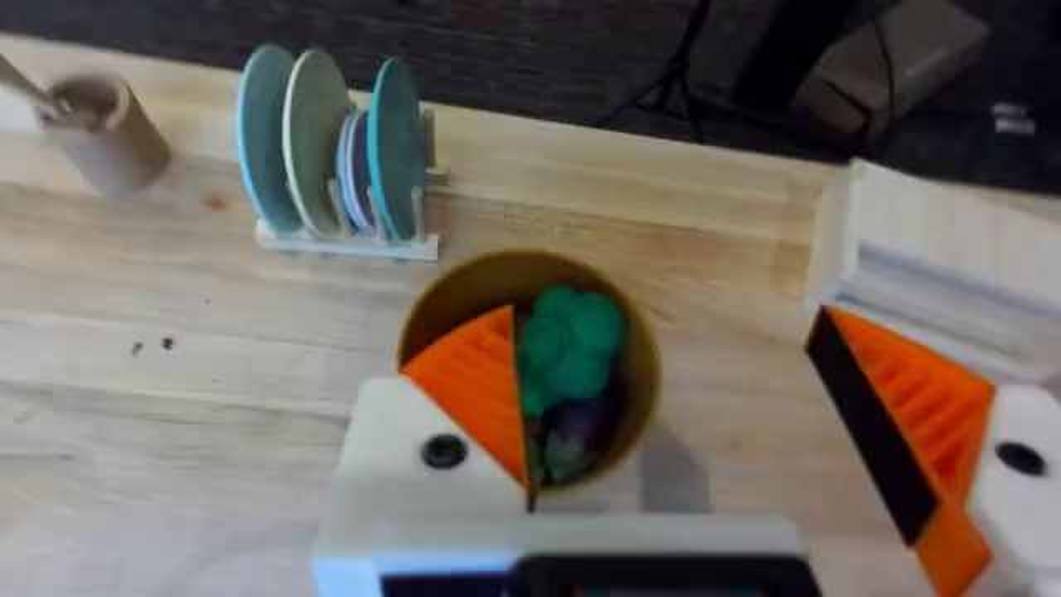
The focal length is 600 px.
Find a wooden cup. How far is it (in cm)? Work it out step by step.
Location: (108, 133)
Edges: (73, 158), (137, 103)
Apparent size = sqrt((137 - 73)^2 + (158 - 103)^2) = 84 px
True size: about 5.5 cm
Distance from the camera = focal length * true size / apparent size = 600 * 5.5 / 84 = 39.3 cm
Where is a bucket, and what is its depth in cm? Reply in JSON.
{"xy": [445, 302], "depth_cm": 34.3}
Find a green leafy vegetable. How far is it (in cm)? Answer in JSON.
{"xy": [572, 340], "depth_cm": 32.3}
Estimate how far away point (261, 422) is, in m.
0.384
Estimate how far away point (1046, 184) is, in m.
1.734
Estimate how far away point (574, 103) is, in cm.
171.6
